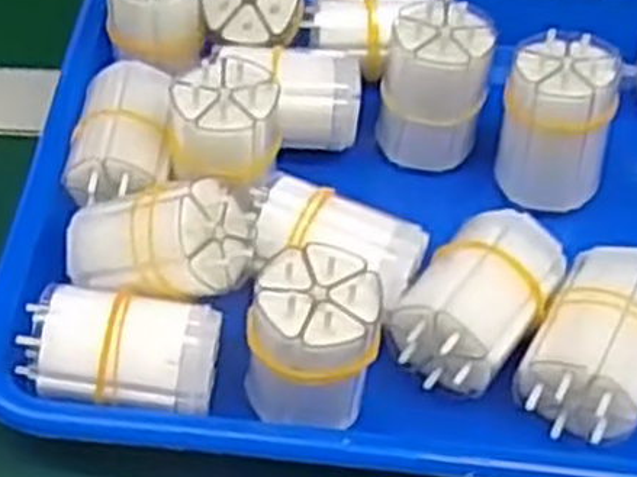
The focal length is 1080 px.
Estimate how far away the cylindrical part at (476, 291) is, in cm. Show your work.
Edge pixels: (544, 227), (422, 387)
Real size ≈ 6.9 cm
Apparent size = √((544 − 422)² + (387 − 227)²) = 201 px
Distance = focal length × real size ÷ apparent size = 1080 × 6.9 ÷ 201 = 37.1 cm
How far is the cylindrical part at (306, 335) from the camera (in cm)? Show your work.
Edge pixels: (314, 243), (315, 427)
Real size ≈ 5.9 cm
Apparent size = √((315 − 314)² + (427 − 243)²) = 184 px
Distance = focal length × real size ÷ apparent size = 1080 × 5.9 ÷ 184 = 34.6 cm
